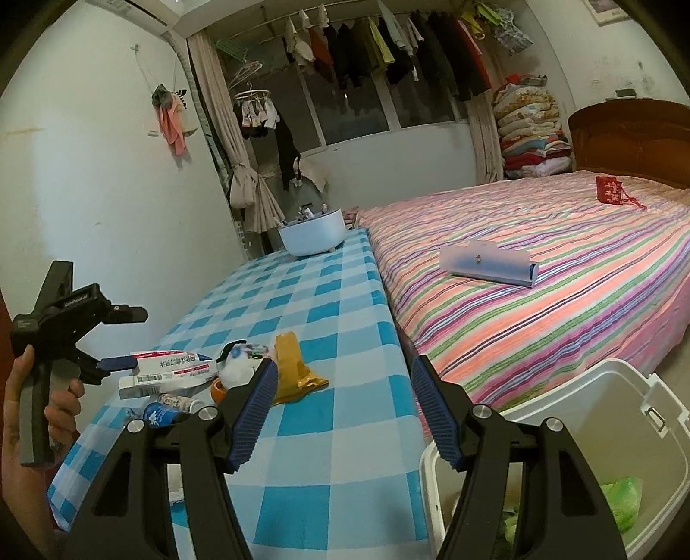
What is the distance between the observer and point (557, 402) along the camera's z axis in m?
0.151

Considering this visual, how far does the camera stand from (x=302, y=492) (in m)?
0.158

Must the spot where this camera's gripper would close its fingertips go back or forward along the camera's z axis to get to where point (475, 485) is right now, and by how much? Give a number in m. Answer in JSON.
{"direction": "back", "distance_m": 0.084}

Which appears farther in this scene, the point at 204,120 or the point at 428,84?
the point at 428,84

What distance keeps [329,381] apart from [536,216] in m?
0.692

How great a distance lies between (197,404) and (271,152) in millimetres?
2301

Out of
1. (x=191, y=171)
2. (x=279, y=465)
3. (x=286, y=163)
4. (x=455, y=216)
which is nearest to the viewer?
(x=279, y=465)

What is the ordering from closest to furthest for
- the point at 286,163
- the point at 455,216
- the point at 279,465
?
the point at 279,465, the point at 455,216, the point at 286,163

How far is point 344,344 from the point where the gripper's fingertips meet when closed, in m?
0.210

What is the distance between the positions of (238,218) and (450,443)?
1910mm

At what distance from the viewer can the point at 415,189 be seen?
258.3 cm

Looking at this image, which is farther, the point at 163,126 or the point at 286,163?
the point at 286,163

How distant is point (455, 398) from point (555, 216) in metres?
0.750

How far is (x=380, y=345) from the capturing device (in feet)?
1.028

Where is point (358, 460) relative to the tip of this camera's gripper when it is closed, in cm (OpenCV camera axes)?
(0.9, 9.3, 4.7)

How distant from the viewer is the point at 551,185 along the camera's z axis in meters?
0.985

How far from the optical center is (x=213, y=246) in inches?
51.75

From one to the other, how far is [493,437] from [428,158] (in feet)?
9.616

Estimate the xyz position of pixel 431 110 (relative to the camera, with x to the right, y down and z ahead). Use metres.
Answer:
(0.939, -1.982, 2.260)

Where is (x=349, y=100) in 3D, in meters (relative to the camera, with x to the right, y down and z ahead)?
(0.046, -2.015, 2.230)

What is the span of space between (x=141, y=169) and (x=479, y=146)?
2.911 metres

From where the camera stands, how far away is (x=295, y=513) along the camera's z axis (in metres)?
0.140

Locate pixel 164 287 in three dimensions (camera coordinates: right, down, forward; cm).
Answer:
(-70.1, -2.1, 86.5)

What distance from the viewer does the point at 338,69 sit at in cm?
169.1

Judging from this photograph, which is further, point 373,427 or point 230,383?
point 230,383

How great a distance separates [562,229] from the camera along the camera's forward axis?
1.442ft

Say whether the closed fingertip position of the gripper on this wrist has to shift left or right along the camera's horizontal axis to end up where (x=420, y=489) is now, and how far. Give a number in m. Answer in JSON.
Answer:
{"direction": "right", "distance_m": 0.050}
